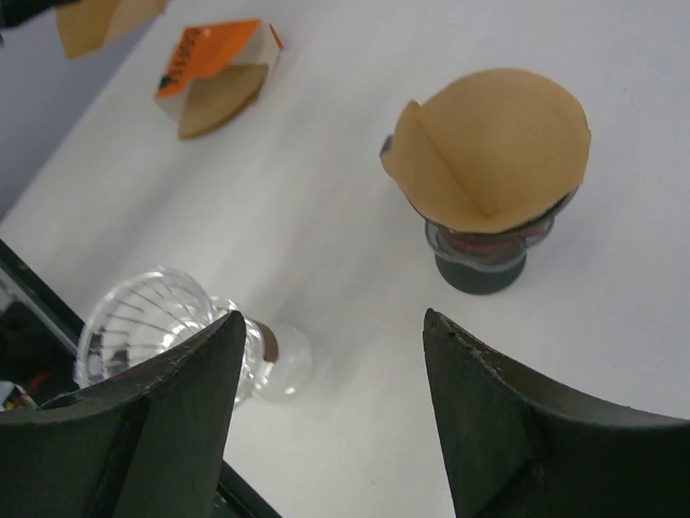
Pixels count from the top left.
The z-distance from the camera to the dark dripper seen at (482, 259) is 12 in.
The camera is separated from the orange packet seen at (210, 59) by 22 in.
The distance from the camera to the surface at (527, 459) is 3 in.
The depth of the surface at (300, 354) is 18 in.
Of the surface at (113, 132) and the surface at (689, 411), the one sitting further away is the surface at (113, 132).
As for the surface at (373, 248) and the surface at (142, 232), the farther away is the surface at (142, 232).
